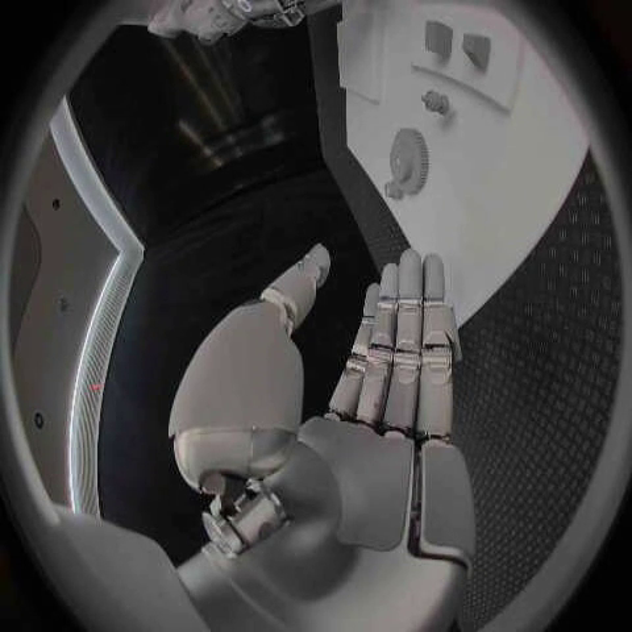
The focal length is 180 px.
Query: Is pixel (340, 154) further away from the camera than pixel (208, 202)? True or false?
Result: false
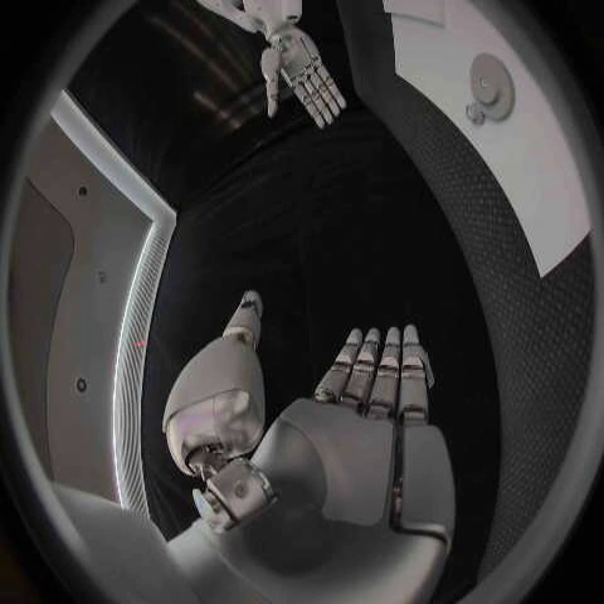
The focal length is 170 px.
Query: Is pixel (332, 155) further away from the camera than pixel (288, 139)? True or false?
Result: false
